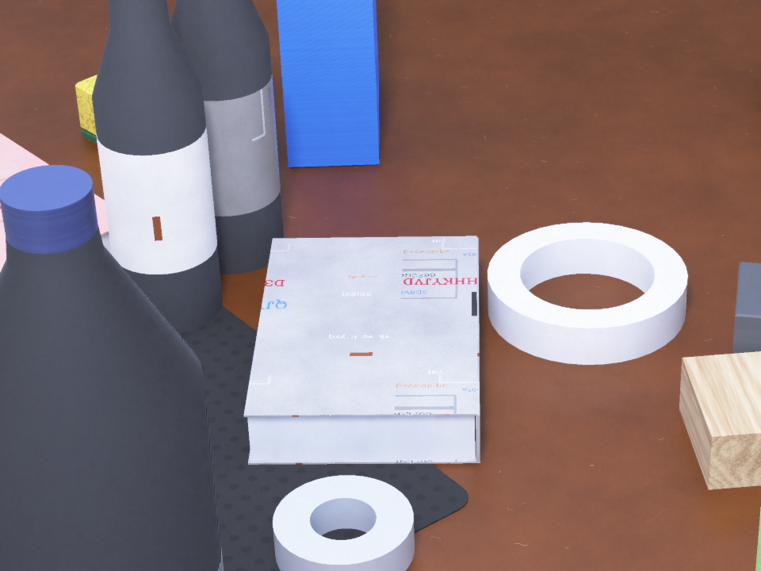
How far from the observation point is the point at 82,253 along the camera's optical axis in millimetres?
638

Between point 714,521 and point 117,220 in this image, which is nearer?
point 714,521

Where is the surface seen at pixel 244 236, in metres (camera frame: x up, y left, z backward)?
(0.029, 0.080, -1.166)

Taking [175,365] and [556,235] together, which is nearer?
[175,365]

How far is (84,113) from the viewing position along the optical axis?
1.318 meters

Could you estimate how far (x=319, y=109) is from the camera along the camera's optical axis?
1.261 metres

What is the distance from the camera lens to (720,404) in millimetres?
994

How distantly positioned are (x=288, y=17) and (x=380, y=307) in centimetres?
23.5

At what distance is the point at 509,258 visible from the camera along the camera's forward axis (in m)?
1.136

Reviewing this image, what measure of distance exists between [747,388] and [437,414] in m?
0.158

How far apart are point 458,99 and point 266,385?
1.302 feet

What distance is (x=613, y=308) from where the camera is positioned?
108.9 centimetres

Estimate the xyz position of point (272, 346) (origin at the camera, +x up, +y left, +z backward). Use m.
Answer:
(-0.032, 0.058, -1.055)

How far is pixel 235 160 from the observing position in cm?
113.9

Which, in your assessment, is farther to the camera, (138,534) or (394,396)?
(394,396)

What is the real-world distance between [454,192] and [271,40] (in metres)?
0.265

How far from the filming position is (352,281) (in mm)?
1107
